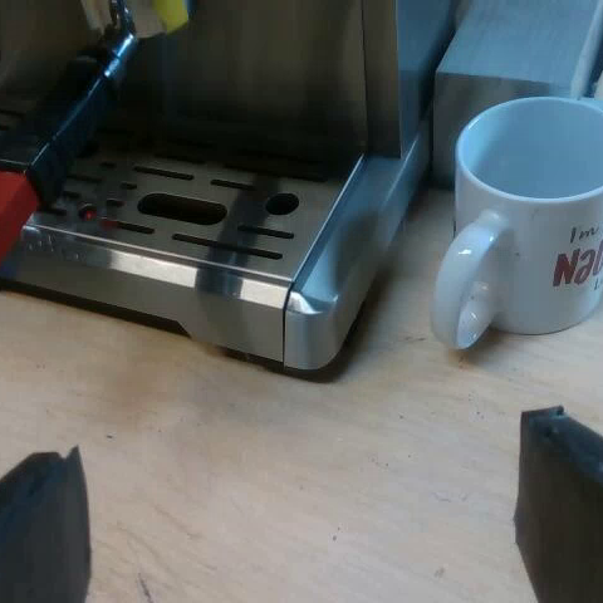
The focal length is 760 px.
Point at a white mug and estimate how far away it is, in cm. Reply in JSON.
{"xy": [539, 214], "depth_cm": 35.1}
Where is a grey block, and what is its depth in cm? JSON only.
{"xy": [519, 50], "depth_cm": 45.3}
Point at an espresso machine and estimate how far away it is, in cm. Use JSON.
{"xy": [243, 270], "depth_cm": 39.8}
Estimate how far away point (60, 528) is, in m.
0.10
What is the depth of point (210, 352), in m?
0.44
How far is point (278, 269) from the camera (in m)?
0.40
